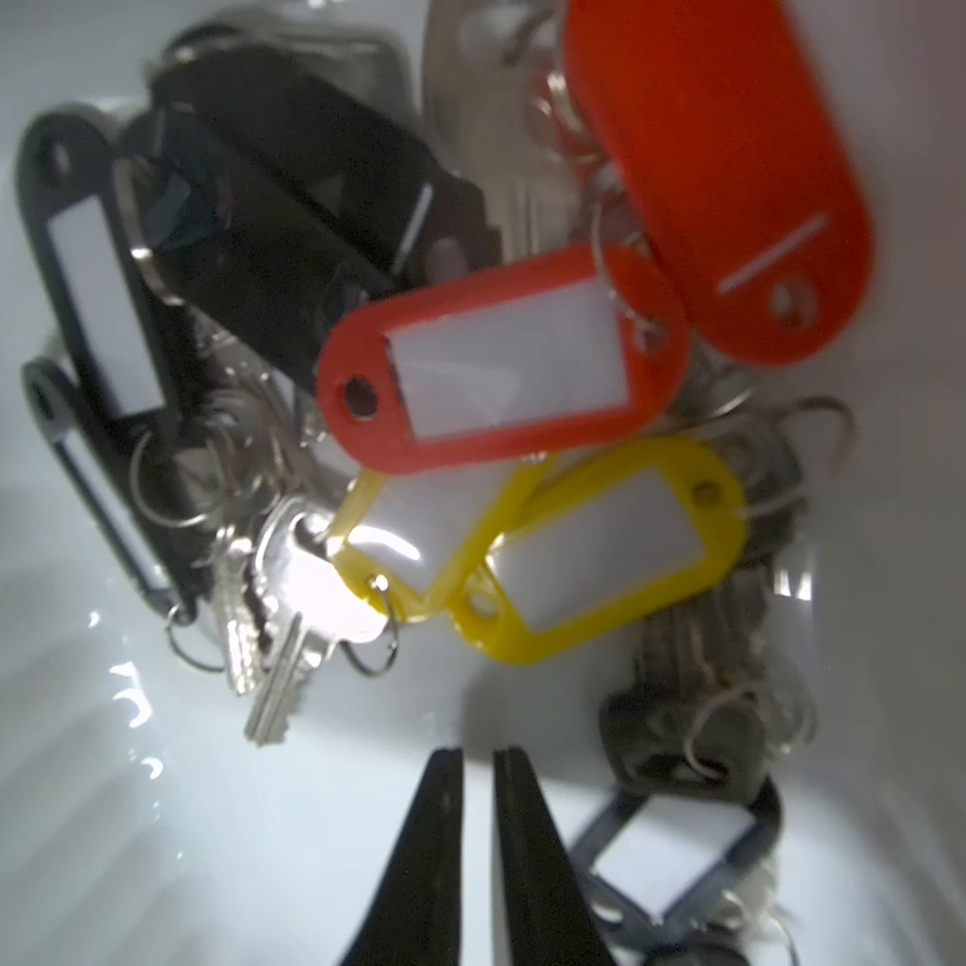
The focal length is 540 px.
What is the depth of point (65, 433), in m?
0.081
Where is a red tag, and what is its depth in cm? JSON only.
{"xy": [697, 98], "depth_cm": 6.1}
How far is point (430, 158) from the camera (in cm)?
6.6
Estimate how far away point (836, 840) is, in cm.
9.1
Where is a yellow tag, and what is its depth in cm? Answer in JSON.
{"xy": [627, 534], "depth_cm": 7.8}
